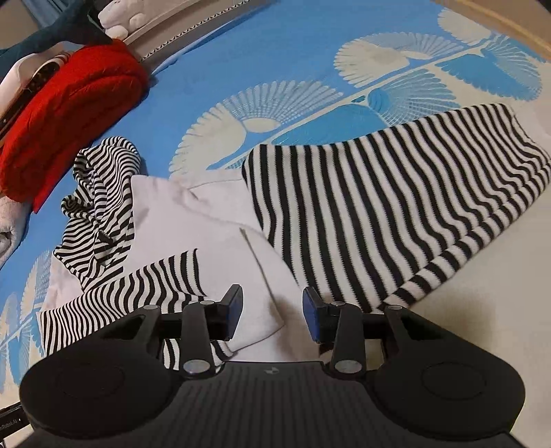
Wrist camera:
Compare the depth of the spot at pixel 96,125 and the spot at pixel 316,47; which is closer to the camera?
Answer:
the spot at pixel 316,47
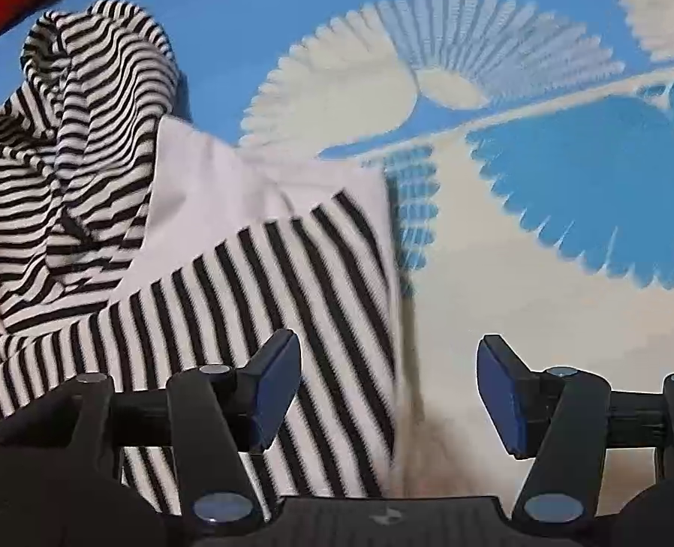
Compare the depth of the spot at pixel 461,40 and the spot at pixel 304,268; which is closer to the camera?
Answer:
the spot at pixel 304,268
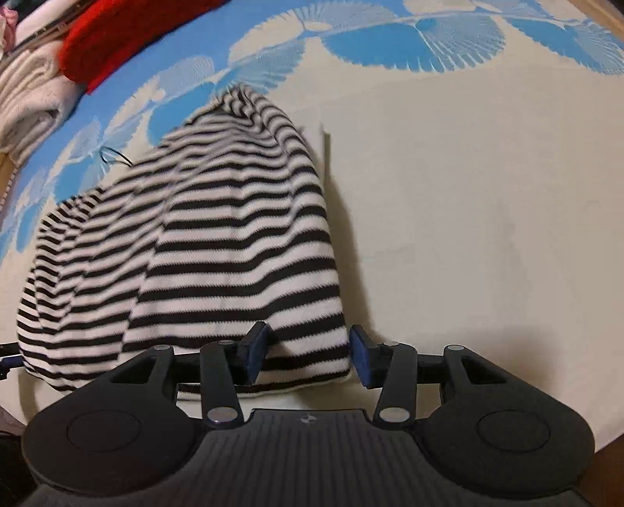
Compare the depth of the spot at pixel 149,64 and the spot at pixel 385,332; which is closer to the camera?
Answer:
the spot at pixel 385,332
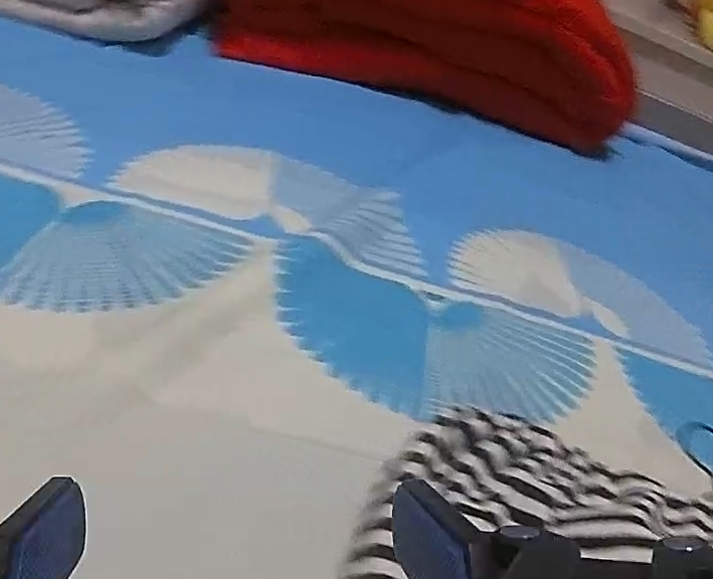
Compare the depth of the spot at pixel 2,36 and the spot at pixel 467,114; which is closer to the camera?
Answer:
the spot at pixel 2,36
